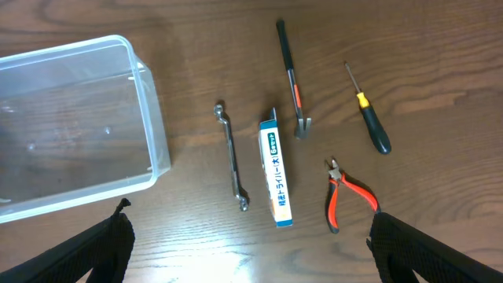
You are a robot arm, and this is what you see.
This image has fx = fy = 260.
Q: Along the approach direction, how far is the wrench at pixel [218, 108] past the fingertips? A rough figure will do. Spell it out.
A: Twelve inches
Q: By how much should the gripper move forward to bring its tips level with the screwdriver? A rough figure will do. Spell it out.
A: Eleven inches
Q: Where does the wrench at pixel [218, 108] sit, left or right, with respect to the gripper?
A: Left
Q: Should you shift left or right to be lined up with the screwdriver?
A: Right
